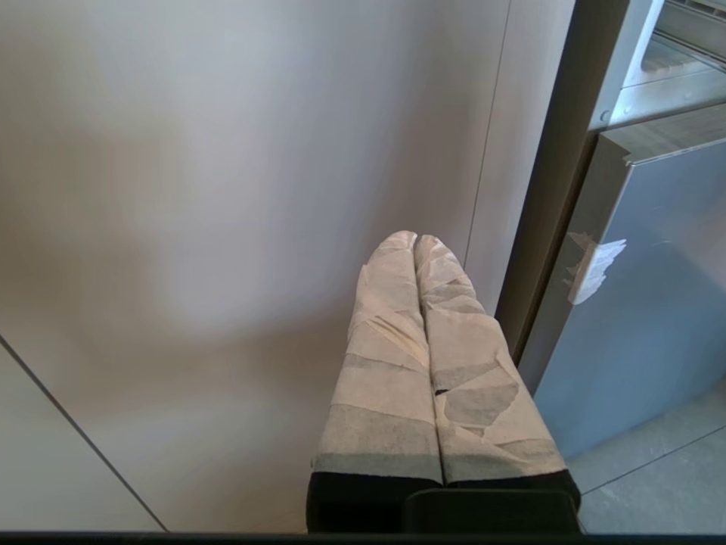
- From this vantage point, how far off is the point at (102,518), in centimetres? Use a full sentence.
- The point at (102,518) is at a depth of 63.2 centimetres.
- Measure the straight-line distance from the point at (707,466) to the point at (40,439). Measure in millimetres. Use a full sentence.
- The vector from the point at (707,466) to the point at (40,439) has a length of 1194 millimetres.
